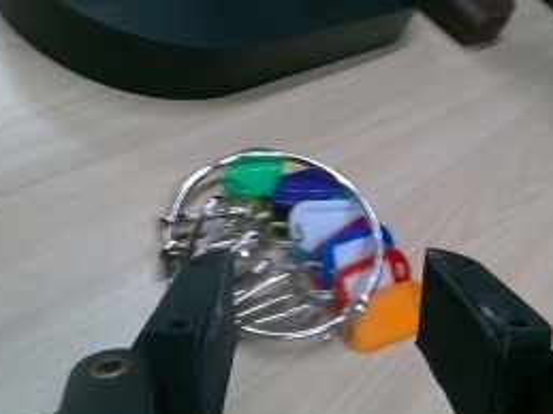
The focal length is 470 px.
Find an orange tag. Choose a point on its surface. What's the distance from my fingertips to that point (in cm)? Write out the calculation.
Where the fingertips would meet: pixel (323, 287), depth ≈ 11.4 cm
Orange tag: pixel (385, 325), depth ≈ 18.2 cm
Ahead = object depth - fingertip depth = 18.2 - 11.4 = 6.8 cm
Right of the fingertips ≈ 3.0 cm
Down from the fingertips ≈ 2.0 cm
Distance = √(ahead² + right² + down²) = √(6.8² + 3.0² + 2.0²) = 7.7 cm
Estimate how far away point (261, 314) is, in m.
0.175
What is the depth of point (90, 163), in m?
0.183
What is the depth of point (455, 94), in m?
0.321
